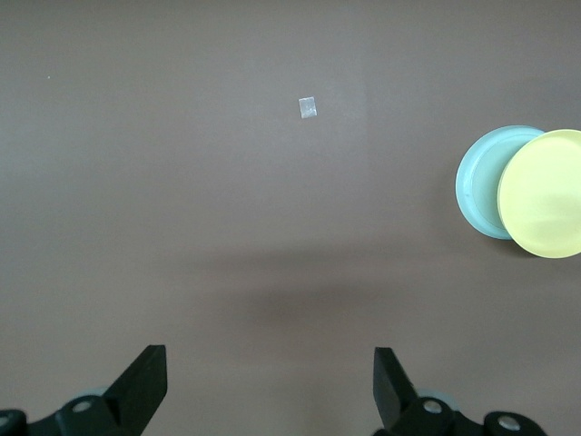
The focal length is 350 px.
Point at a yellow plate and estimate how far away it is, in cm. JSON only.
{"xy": [539, 188], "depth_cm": 47.0}
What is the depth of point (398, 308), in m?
0.593
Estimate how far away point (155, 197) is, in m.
0.582
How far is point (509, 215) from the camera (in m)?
0.475
